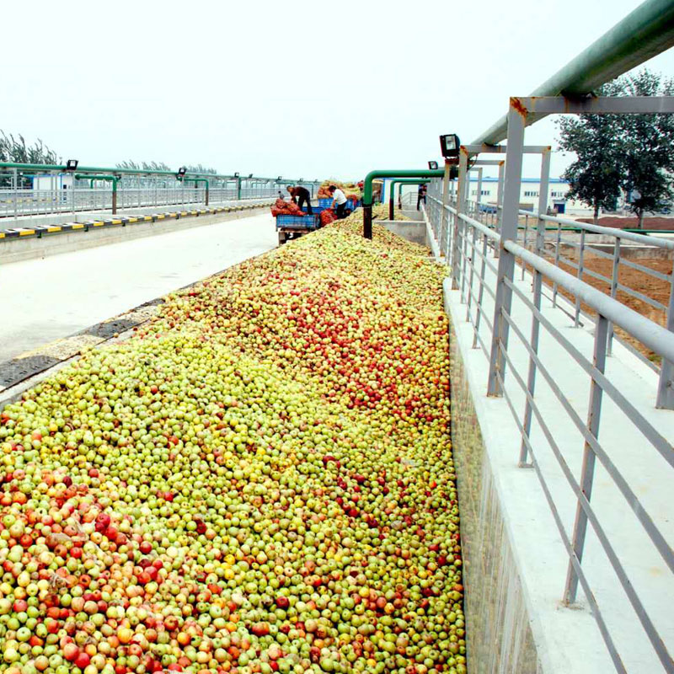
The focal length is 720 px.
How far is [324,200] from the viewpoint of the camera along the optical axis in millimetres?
21375

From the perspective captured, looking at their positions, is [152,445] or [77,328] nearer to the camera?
[152,445]

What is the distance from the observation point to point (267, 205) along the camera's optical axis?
143 feet

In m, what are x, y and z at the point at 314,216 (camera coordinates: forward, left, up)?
(18.55, 0.57, 3.09)

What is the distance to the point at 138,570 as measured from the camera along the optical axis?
353 cm

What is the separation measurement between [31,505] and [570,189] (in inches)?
1468

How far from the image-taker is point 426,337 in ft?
25.5

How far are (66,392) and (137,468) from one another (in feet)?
3.10

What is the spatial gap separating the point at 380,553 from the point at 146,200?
81.9 ft

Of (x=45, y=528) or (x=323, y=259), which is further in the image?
(x=323, y=259)

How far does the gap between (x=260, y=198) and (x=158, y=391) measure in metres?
45.3

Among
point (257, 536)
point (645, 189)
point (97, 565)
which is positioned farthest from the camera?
point (645, 189)

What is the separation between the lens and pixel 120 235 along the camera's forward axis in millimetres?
19469

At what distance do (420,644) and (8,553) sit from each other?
2169 millimetres

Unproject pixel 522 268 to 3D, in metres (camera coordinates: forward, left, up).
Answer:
(9.23, -2.38, 0.88)

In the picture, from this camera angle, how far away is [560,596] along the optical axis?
2260 mm

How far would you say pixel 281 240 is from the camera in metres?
18.7

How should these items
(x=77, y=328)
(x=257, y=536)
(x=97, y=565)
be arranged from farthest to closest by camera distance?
(x=77, y=328) → (x=257, y=536) → (x=97, y=565)

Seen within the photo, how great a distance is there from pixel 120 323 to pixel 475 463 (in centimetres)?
400

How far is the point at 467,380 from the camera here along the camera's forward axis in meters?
4.86

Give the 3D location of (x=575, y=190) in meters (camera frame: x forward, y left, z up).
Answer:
(36.62, -12.10, 7.43)

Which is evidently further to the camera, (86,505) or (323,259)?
(323,259)

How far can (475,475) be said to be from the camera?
4.04m
